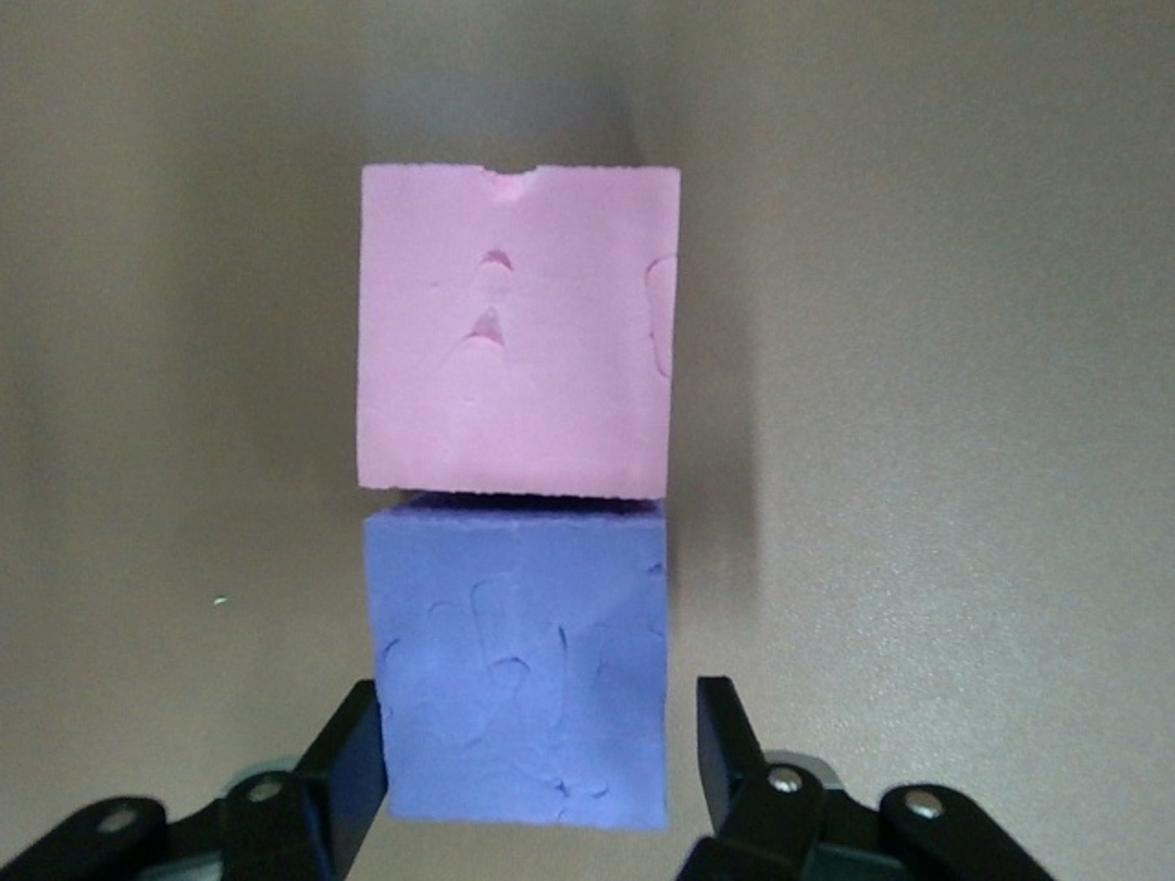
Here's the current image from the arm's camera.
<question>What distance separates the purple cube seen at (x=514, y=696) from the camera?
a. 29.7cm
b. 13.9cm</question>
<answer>b</answer>
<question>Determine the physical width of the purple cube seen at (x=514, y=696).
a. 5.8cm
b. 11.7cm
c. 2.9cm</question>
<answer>a</answer>
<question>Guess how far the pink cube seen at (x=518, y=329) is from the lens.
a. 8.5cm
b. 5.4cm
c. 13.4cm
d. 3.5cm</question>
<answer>c</answer>
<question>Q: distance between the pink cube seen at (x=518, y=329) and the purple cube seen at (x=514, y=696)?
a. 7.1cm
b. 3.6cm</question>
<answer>a</answer>
